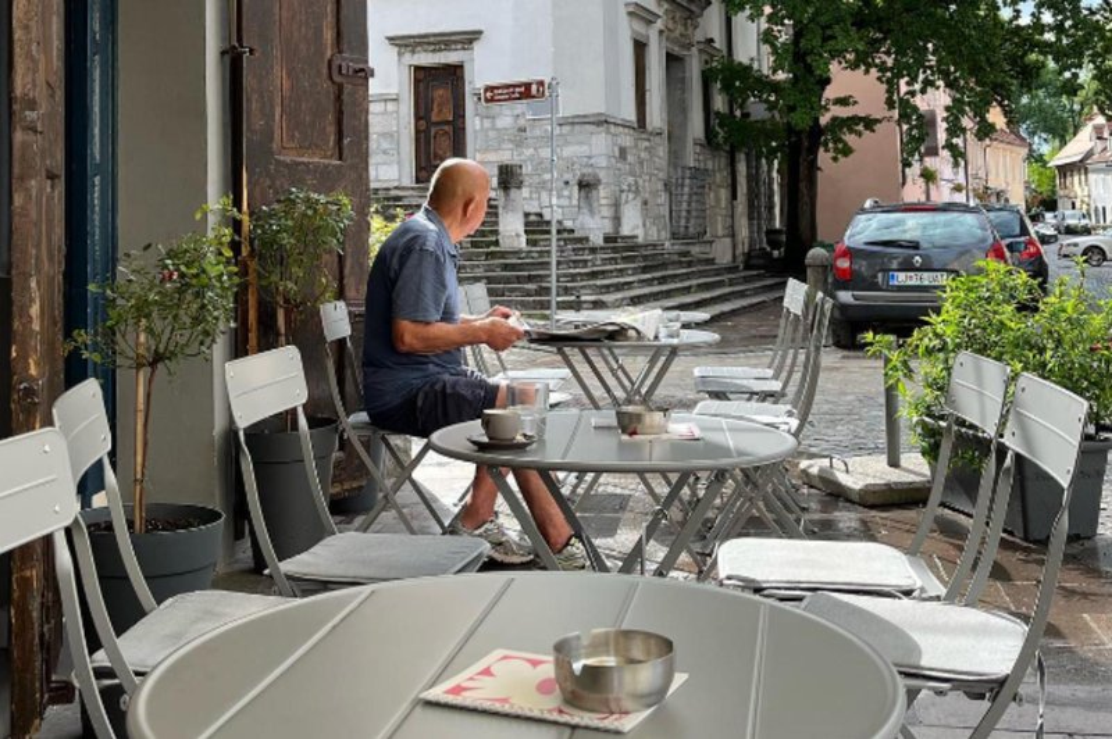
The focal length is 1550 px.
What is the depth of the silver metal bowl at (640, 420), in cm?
399.8
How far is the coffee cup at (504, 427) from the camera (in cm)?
375.8
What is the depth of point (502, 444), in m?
3.742
